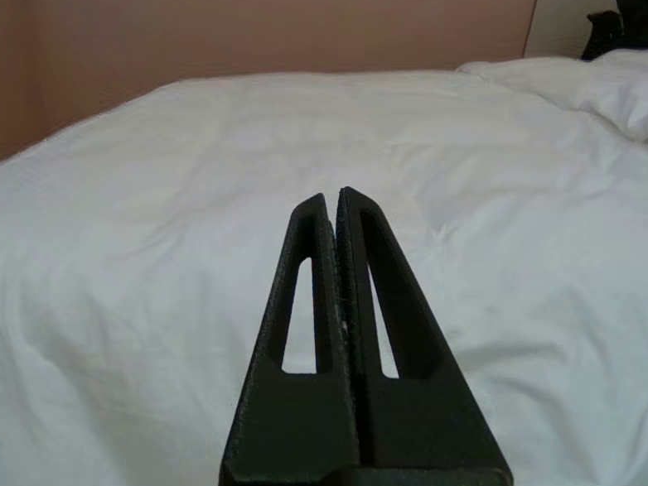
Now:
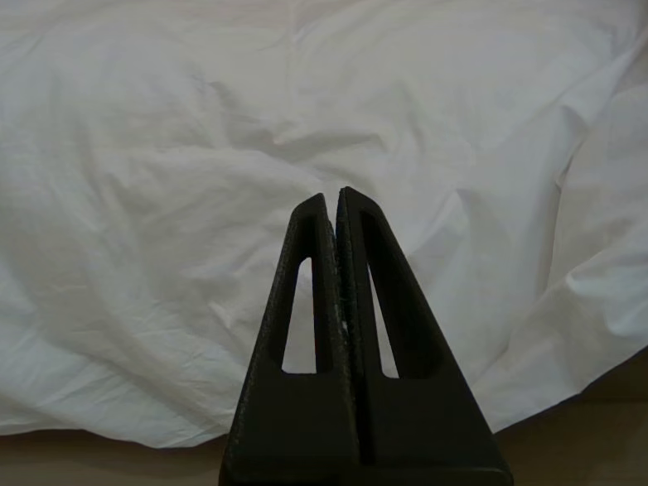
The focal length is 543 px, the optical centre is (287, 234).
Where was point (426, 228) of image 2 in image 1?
[630, 454]
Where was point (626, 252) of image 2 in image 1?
out of view
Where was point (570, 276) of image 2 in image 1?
out of view
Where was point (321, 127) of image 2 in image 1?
[491, 334]
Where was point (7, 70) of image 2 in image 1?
[153, 269]
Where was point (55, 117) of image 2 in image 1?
[206, 321]
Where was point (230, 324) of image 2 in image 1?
out of view
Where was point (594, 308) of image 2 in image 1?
out of view
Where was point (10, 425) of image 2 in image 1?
out of view
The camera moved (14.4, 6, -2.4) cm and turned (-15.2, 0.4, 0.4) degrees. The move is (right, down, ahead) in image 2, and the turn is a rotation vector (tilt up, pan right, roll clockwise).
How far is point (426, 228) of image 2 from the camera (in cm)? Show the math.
Same point in image 1: (630, 454)
Lens distortion: small
Corrected for the turn = (630, 454) rotated by (15.2, -0.4, -0.4) degrees = (603, 297)
Parallax in x = 603 - 426 = 177 px
Pixels from centre = 603 - 287 = 316 px
Depth = (focal length * move right - pixels from centre * move ahead) / parallax = (543 * 14.4 - 316 * (-2.4)) / 177 = (7819.2 - (-758.4)) / 177 = 8577.6 / 177 = 48.5 cm
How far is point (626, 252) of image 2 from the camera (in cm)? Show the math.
Same point in image 1: out of view, so can't triangulate
Estimated depth ≈ 35.4 cm
